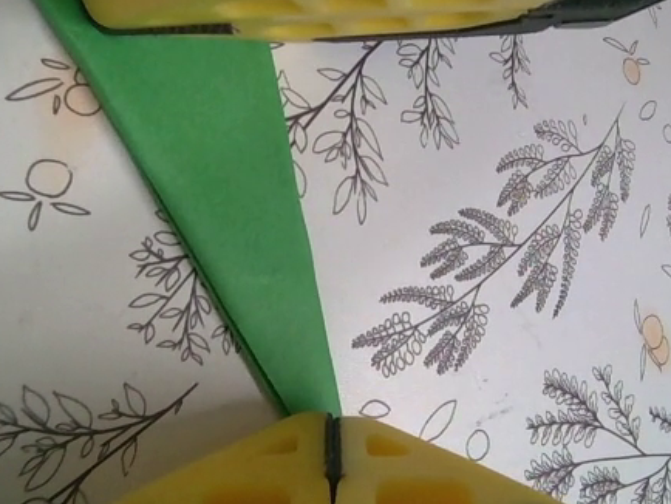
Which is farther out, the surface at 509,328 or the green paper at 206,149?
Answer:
The surface at 509,328
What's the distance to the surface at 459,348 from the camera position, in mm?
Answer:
120 millimeters
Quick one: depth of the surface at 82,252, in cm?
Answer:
8.3 centimeters
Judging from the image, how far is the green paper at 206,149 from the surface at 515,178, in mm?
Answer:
74 millimeters
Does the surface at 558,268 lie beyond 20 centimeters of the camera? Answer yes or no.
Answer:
No
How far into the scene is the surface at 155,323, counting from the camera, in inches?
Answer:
3.4 inches
